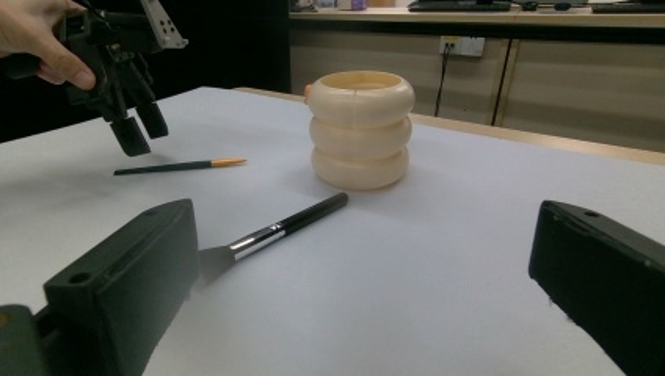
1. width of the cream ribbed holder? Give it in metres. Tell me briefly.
Width-wise, the cream ribbed holder comes in at 0.096 m.
